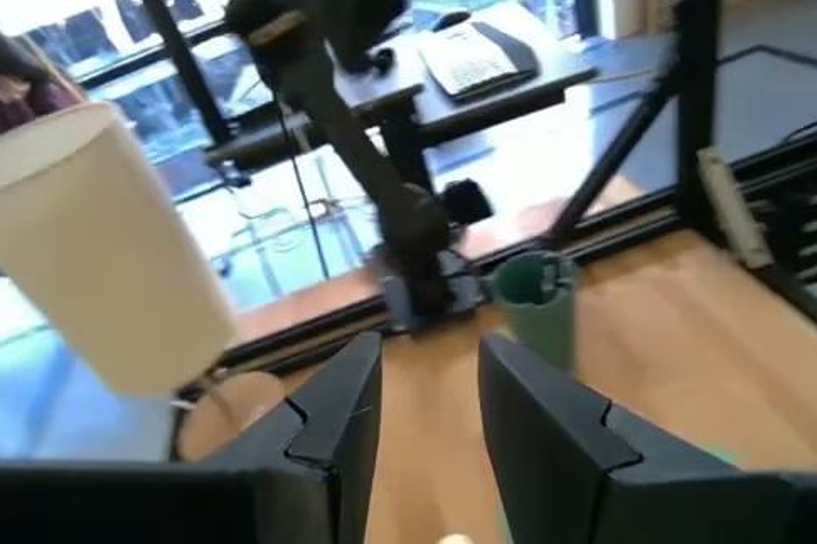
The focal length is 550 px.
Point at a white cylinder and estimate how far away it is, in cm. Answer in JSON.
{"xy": [53, 197], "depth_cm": 40.5}
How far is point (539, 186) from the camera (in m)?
2.418
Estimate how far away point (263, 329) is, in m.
0.819
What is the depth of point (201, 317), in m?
0.526
